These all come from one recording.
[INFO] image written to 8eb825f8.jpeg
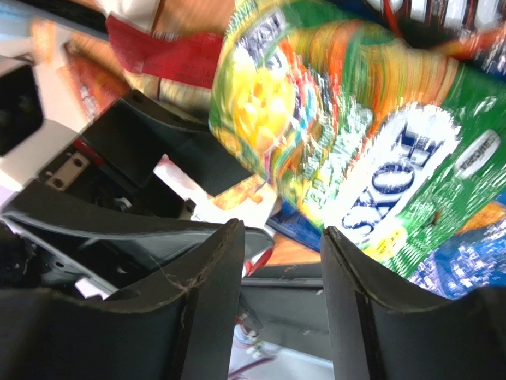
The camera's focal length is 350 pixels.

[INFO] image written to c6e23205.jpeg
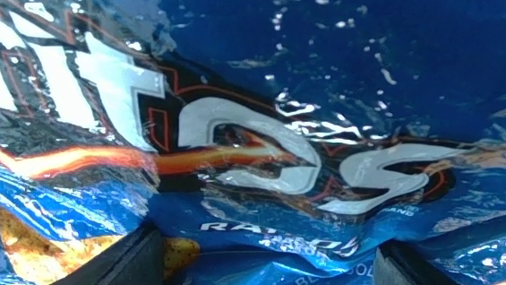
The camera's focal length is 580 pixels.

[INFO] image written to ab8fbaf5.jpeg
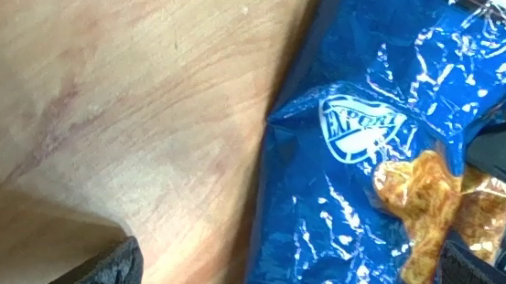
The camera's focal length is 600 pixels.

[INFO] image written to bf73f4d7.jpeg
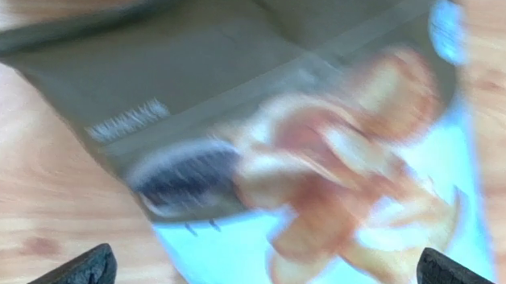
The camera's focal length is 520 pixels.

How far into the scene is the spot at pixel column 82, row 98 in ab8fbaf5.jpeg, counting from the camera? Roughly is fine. The spot at pixel column 82, row 98 in ab8fbaf5.jpeg appears at a camera distance of 12 centimeters.
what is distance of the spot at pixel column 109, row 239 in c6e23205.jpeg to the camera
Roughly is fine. The photo places the spot at pixel column 109, row 239 in c6e23205.jpeg at a depth of 15 centimeters.
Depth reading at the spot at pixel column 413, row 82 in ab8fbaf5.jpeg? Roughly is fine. In camera coordinates, the spot at pixel column 413, row 82 in ab8fbaf5.jpeg has a depth of 16 centimeters.
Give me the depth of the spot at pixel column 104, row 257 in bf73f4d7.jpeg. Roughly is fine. Judging by eye, the spot at pixel column 104, row 257 in bf73f4d7.jpeg is 14 centimeters from the camera.
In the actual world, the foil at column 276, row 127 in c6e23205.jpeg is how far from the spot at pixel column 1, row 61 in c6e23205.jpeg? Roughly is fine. The vector from the foil at column 276, row 127 in c6e23205.jpeg to the spot at pixel column 1, row 61 in c6e23205.jpeg has a length of 5 centimeters.
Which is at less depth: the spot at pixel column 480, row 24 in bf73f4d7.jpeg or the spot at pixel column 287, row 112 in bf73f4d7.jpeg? Looking at the spot at pixel column 480, row 24 in bf73f4d7.jpeg and the spot at pixel column 287, row 112 in bf73f4d7.jpeg, what sits nearer the lens is the spot at pixel column 287, row 112 in bf73f4d7.jpeg.
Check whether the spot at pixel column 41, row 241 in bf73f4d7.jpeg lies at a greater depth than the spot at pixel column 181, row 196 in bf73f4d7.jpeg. Yes
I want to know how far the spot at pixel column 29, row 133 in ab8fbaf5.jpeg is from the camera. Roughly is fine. The depth of the spot at pixel column 29, row 133 in ab8fbaf5.jpeg is 12 centimeters.
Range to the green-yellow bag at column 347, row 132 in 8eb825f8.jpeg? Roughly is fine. The depth of the green-yellow bag at column 347, row 132 in 8eb825f8.jpeg is 15 centimeters.
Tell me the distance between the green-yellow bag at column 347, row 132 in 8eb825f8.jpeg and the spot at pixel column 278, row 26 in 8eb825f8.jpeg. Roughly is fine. The distance separating the green-yellow bag at column 347, row 132 in 8eb825f8.jpeg and the spot at pixel column 278, row 26 in 8eb825f8.jpeg is roughly 5 centimeters.
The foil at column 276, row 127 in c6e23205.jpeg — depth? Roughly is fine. Looking through the camera, the foil at column 276, row 127 in c6e23205.jpeg is about 9 centimeters away.
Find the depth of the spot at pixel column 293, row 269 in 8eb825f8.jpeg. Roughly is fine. Judging by eye, the spot at pixel column 293, row 269 in 8eb825f8.jpeg is 40 centimeters from the camera.
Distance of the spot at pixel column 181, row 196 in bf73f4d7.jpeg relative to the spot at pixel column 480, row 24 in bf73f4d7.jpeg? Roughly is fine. The direct distance between the spot at pixel column 480, row 24 in bf73f4d7.jpeg and the spot at pixel column 181, row 196 in bf73f4d7.jpeg works out to 19 centimeters.
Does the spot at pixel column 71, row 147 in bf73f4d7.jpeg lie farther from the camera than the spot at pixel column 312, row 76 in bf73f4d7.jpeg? Yes
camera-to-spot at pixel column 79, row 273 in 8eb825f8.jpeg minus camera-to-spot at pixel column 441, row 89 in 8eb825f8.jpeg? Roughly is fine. Measured from the camera, the spot at pixel column 79, row 273 in 8eb825f8.jpeg sits behind the spot at pixel column 441, row 89 in 8eb825f8.jpeg by 7 centimeters.
